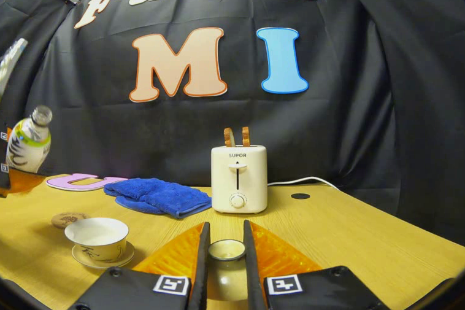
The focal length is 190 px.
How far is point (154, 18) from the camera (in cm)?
69.0
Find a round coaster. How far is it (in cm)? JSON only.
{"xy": [123, 262], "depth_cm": 18.2}
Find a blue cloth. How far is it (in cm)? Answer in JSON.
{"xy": [153, 196], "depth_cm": 45.3}
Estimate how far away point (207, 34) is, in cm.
67.2
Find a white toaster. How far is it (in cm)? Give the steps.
Position in the image: (238, 162)
Edge pixels: (211, 179), (267, 179)
Apparent size = 267 - 211 = 56 px
Physical size ≈ 13.1 cm
Depth = focal length · physical size / apparent size = 190 · 13.1 / 56 = 44.4 cm
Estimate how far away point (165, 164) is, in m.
0.749
